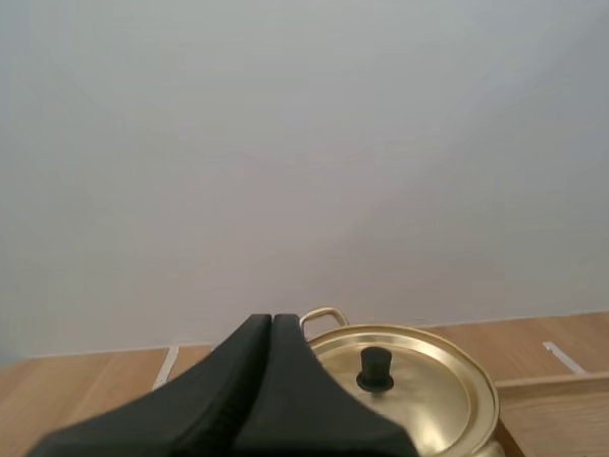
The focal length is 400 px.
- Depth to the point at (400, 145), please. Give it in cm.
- approximately 44.6 cm
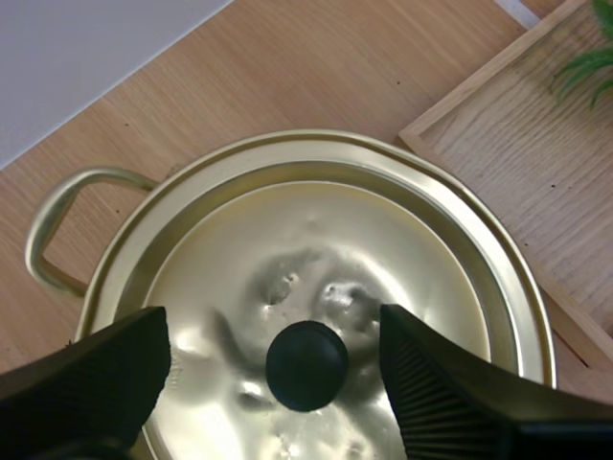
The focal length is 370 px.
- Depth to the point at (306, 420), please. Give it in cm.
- approximately 12.5 cm
